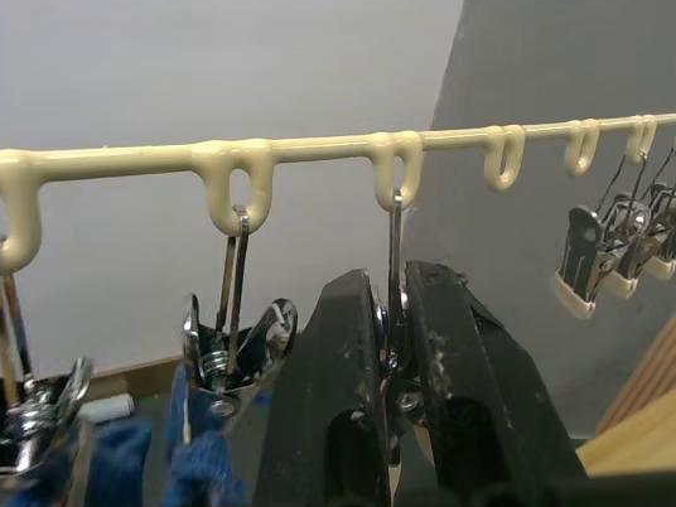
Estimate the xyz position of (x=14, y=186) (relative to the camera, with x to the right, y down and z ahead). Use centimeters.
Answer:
(-6.0, -1.3, 9.5)

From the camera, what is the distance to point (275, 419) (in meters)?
0.067

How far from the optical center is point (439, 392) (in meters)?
0.066

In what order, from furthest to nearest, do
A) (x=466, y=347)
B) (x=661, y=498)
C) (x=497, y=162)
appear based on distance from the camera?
(x=497, y=162) > (x=466, y=347) > (x=661, y=498)

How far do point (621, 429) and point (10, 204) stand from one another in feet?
1.454

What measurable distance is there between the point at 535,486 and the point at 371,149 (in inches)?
3.57

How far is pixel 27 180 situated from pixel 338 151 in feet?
0.219

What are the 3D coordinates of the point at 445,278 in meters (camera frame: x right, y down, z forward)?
(0.020, 0.004, 0.091)

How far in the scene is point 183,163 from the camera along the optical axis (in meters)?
0.108

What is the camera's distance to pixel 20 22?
640 mm

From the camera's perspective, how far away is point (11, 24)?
637 millimetres

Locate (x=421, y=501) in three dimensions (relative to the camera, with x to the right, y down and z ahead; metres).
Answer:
(0.009, 0.027, 0.054)

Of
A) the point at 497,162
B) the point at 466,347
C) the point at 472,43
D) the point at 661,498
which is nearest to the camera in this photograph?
the point at 661,498

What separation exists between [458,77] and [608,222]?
2.625 feet

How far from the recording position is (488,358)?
0.232 ft

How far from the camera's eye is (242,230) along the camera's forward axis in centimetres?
12.5

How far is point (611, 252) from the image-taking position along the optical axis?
0.191 meters

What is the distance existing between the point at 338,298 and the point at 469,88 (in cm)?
89.5

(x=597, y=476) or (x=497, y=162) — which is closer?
(x=597, y=476)

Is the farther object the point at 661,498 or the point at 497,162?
the point at 497,162

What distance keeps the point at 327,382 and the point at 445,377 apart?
16 millimetres

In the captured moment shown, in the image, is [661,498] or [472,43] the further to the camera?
[472,43]

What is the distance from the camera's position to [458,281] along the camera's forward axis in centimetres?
8.9
